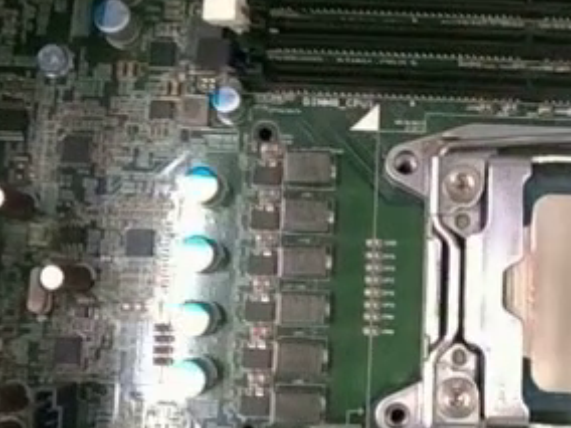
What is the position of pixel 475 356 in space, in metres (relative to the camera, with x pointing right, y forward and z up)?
(0.041, 0.170, -0.031)

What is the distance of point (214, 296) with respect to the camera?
0.594 feet

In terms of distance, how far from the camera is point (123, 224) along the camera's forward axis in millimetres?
186

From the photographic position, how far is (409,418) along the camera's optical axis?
0.563 feet

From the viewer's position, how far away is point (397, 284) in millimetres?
177

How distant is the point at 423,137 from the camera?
0.589 ft

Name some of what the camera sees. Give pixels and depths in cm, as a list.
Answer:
- cpu cover [461, 274]: 17.1 cm

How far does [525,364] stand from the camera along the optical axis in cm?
16.7

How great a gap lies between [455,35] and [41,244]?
0.10 meters

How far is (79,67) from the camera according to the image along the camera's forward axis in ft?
0.63

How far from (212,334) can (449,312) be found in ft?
0.17

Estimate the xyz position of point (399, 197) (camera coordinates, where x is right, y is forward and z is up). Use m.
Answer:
(0.026, 0.179, 0.004)

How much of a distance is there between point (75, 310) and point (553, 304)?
0.342 feet

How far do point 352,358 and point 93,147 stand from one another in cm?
7.6

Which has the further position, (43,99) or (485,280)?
(43,99)

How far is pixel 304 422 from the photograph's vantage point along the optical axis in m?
0.17

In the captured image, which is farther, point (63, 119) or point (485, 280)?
point (63, 119)
